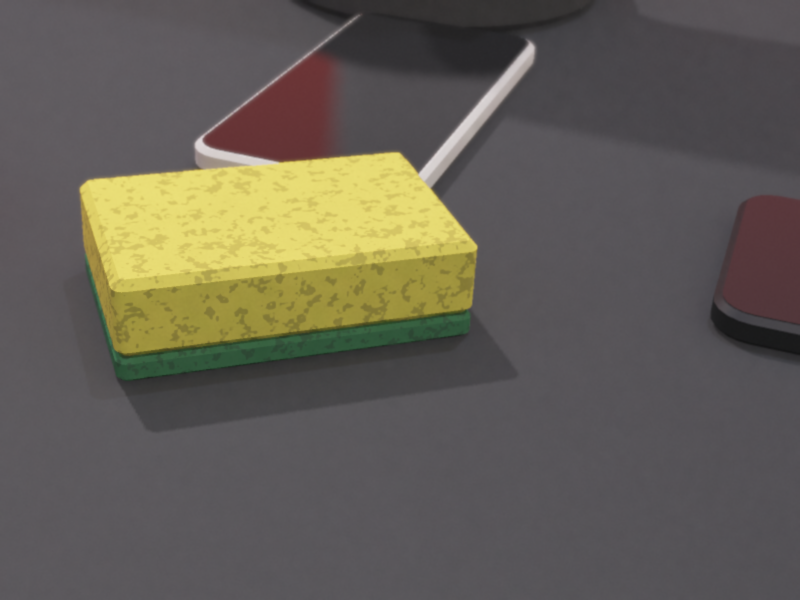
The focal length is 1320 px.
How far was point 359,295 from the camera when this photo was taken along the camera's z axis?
1.001 ft

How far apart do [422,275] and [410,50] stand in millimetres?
185

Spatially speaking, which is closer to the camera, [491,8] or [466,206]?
[466,206]

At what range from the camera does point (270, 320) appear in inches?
11.83

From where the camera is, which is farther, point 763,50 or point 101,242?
point 763,50

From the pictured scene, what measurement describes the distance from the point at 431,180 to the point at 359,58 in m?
0.092

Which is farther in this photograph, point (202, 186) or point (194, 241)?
point (202, 186)

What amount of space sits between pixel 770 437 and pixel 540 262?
0.088 meters

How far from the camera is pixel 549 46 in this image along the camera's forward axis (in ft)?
1.674

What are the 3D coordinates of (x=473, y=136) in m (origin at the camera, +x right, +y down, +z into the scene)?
(0.024, -0.053, 0.430)

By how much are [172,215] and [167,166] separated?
88 mm

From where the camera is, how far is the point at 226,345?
30.1cm

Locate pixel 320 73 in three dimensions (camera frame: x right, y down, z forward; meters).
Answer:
(-0.027, -0.077, 0.448)

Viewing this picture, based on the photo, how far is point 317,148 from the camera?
1.293 ft

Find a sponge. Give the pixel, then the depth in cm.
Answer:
[272, 263], 29.5 cm

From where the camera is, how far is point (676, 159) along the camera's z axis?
42.2 cm

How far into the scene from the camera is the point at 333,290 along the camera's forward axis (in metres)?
0.302

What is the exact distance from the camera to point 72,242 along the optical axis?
352mm
